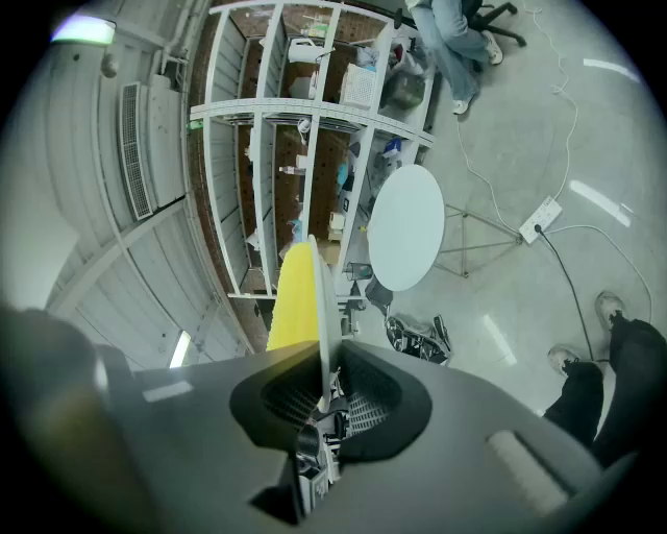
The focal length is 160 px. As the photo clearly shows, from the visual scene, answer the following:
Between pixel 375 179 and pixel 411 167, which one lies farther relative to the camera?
pixel 375 179

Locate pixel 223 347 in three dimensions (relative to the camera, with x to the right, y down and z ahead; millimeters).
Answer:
(-2538, 1859, 2877)

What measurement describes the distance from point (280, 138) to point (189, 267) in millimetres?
2207

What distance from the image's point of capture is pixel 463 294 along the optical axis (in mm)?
815

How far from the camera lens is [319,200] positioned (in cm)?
178.0

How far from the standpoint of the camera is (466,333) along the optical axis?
0.759 m

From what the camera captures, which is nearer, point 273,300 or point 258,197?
point 258,197

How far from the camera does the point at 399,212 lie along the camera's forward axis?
537 millimetres

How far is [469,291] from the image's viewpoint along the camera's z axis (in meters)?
0.774

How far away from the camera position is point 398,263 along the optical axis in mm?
545

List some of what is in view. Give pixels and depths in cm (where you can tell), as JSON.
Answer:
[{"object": "plate", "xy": [323, 304]}, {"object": "worktop", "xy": [408, 227], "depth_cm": 49.3}, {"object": "corn", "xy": [294, 296]}]

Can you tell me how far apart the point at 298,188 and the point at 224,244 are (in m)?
0.991

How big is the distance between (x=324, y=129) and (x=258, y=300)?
2.306m

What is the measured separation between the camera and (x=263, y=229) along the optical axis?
1299 mm

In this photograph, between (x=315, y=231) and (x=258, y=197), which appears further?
(x=315, y=231)

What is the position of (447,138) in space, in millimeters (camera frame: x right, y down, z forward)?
(825, -943, 828)

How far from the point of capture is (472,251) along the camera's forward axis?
30.00 inches

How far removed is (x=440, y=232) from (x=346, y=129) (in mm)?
1578
